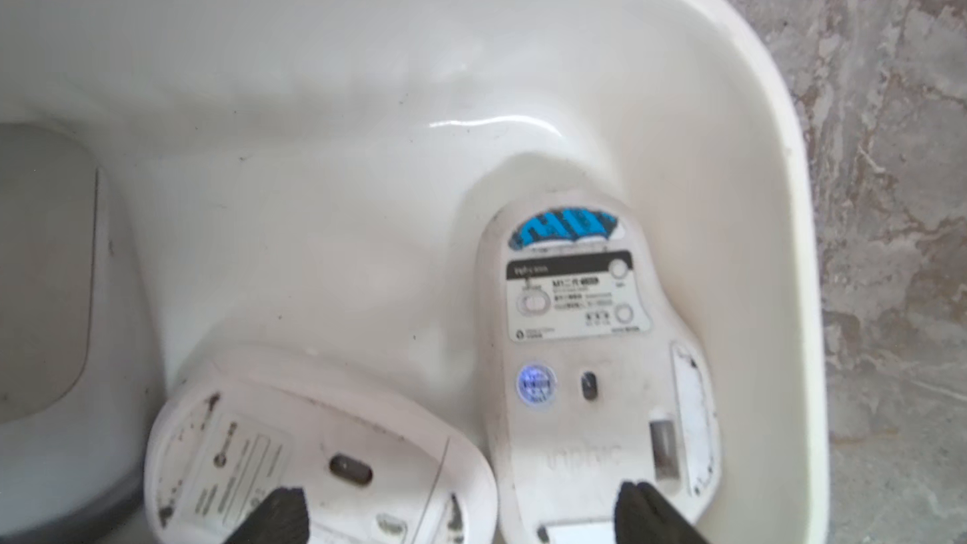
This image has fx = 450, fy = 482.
Of the two candidates, the blue sticker at (536, 385) and the white storage box at (802, 252), the one nearest the TCP is the blue sticker.
